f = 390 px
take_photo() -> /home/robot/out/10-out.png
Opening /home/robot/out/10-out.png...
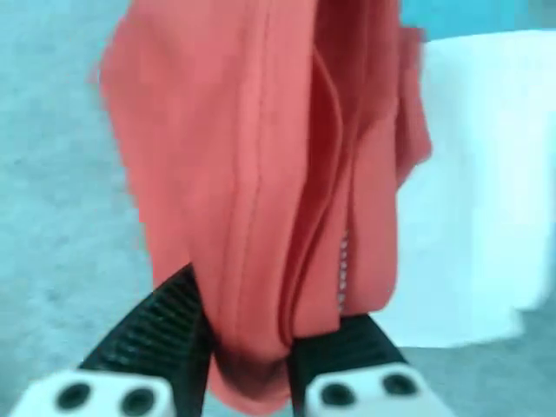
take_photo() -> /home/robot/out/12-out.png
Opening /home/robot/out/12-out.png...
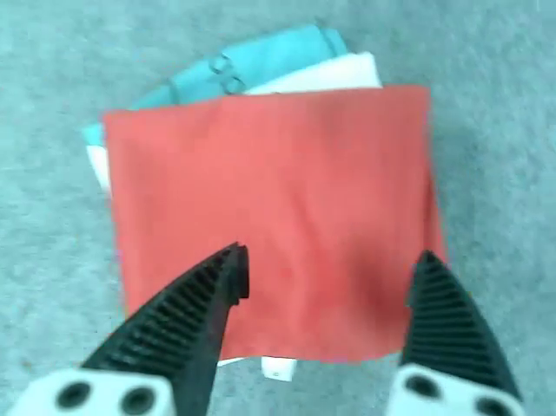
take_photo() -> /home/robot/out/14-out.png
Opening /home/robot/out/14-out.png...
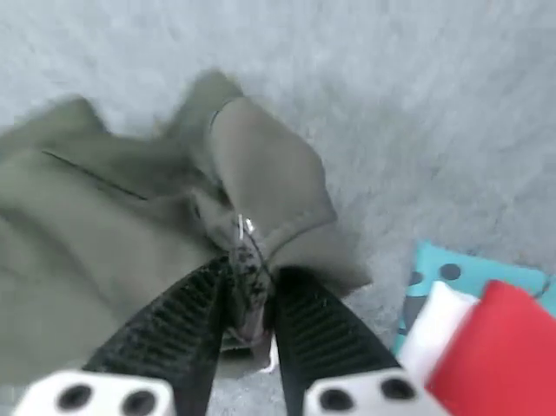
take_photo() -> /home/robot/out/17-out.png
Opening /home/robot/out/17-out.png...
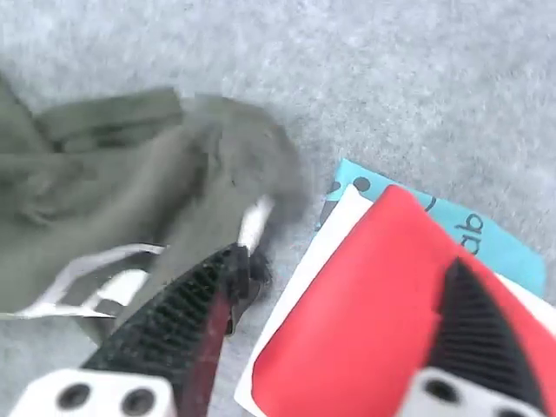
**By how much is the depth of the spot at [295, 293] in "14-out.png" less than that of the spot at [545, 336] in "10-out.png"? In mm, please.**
138 mm

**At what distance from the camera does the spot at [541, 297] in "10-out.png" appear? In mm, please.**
approx. 243 mm

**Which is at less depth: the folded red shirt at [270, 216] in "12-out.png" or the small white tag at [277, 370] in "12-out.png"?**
the folded red shirt

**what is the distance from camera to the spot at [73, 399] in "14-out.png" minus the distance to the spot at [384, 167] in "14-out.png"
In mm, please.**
approx. -129 mm

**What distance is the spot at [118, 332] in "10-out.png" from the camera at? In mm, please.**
approx. 90 mm

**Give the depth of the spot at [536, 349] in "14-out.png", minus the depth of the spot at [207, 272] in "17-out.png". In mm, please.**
45 mm

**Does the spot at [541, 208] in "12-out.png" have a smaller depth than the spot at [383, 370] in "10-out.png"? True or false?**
false

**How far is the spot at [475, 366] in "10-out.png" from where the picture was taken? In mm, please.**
approx. 256 mm

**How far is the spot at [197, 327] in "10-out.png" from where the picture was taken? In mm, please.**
approx. 96 mm

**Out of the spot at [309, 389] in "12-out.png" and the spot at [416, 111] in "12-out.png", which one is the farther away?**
the spot at [309, 389] in "12-out.png"

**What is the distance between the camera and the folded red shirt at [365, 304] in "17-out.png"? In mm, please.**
approx. 207 mm

